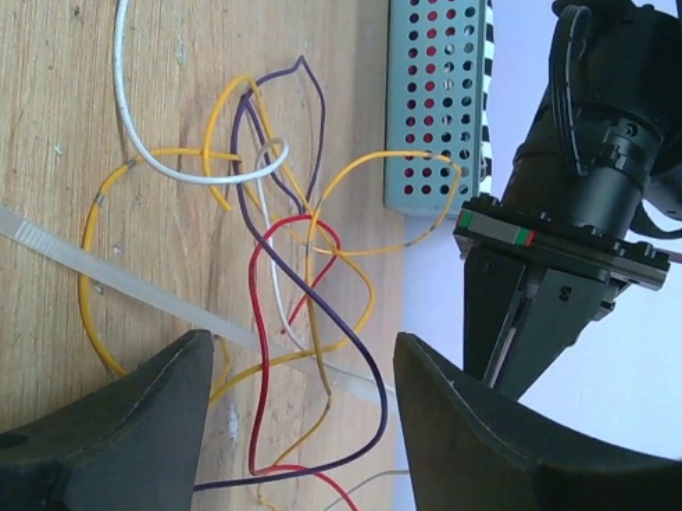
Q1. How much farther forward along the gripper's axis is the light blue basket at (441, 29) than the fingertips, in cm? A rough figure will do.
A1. 38

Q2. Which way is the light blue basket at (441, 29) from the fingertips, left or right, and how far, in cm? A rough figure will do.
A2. right: 11

